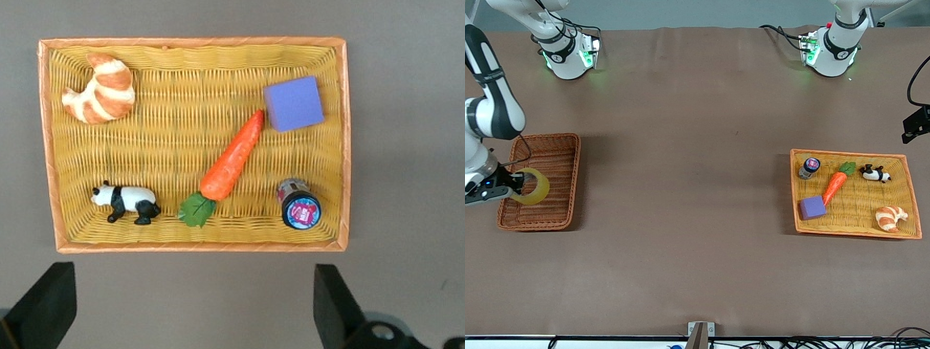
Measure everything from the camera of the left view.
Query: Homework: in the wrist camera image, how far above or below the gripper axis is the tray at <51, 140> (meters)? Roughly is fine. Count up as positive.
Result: 0.02
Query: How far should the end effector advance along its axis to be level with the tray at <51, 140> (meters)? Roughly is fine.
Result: 0.37
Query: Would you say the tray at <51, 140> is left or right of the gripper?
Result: left
